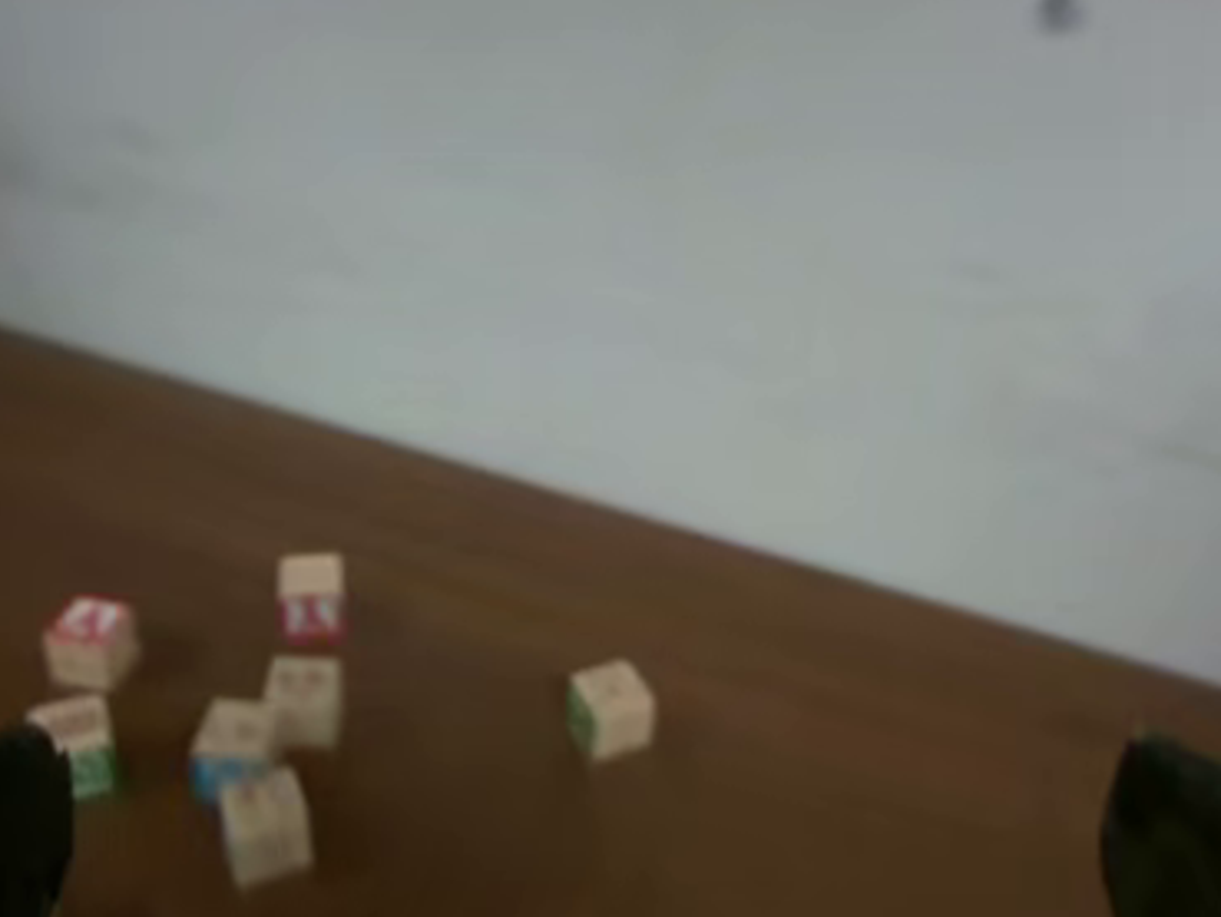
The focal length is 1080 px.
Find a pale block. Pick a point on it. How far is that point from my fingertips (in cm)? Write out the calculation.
Where the fingertips would meet: at (580, 785), depth ≈ 9.5 cm
Pale block: at (610, 693), depth ≈ 50.6 cm
Forward = object depth − fingertip depth = 50.6 − 9.5 = 41.1 cm
Right of the fingertips ≈ 1.3 cm
Down from the fingertips ≈ 10.8 cm
Straight-line distance = √(forward² + right² + down²) = √(41.1² + 1.3² + 10.8²) = 42.5 cm
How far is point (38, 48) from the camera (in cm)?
69.7
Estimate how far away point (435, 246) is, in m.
0.656
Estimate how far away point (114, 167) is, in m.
0.718
